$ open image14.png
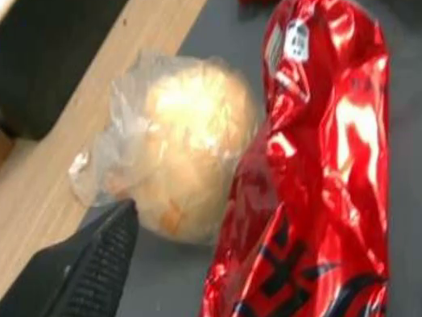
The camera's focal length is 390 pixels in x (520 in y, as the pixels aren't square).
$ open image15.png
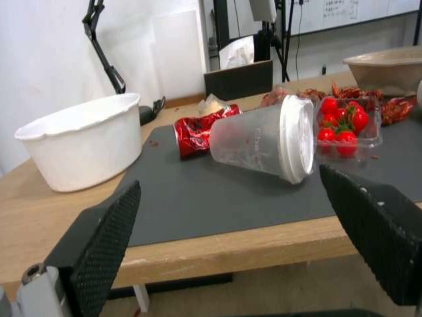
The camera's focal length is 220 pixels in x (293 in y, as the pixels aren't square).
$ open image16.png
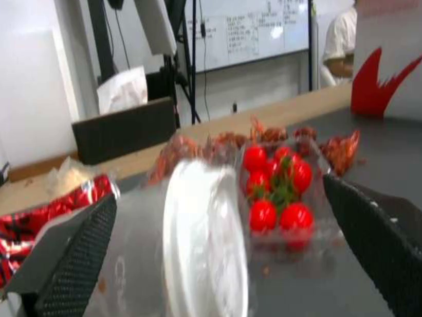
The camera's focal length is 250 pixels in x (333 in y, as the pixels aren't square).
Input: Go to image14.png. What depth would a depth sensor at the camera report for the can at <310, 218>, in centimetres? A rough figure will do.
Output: 12cm, roughly.
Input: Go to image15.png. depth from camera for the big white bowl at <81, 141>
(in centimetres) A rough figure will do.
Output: Roughly 35cm from the viewpoint.
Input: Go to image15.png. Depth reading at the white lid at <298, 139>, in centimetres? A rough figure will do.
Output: 24cm from the camera.
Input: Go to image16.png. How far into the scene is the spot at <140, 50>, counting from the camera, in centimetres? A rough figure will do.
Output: Somewhere near 241cm.
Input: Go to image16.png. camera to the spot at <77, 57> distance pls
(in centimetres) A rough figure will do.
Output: The camera is 68cm from the spot at <77, 57>.
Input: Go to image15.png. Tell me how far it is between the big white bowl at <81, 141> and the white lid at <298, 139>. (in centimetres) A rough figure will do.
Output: approx 32cm
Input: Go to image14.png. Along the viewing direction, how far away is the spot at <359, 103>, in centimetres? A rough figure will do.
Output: It's about 13cm away.
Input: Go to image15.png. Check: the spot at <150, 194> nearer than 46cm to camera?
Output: yes
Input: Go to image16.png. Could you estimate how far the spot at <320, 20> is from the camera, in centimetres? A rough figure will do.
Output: It's about 282cm away.
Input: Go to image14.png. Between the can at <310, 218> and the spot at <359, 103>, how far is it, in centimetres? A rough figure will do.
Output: 4cm
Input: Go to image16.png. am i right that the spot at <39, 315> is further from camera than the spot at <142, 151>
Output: no
